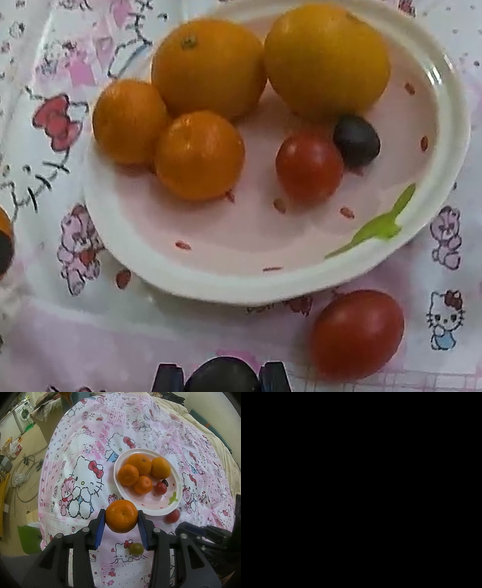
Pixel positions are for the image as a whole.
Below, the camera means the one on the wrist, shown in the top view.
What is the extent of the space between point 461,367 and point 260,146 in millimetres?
146

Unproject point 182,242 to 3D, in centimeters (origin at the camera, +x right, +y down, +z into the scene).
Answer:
(-2.8, 2.2, 20.9)

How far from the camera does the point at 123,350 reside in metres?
0.20

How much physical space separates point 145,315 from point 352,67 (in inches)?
5.99

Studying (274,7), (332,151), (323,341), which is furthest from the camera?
(274,7)

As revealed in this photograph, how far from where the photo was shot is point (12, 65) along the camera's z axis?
0.37 meters

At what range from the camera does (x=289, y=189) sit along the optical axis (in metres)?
0.20

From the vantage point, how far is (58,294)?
218 millimetres

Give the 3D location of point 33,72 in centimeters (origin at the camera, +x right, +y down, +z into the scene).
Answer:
(-15.2, -9.7, 29.4)

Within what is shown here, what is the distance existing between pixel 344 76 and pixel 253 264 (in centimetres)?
9.5

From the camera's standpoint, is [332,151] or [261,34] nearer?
[332,151]

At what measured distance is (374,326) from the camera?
147 millimetres

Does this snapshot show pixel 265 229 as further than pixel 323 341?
Yes

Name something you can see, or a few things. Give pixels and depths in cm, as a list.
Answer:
- red tomato [309, 166]: 19.1 cm
- dark grape [357, 141]: 19.7 cm
- white plate [448, 108]: 18.4 cm

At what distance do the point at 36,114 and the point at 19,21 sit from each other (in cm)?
18.4

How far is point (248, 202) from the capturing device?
0.22 metres

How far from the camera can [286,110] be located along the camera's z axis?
236mm

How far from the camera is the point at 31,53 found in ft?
1.05
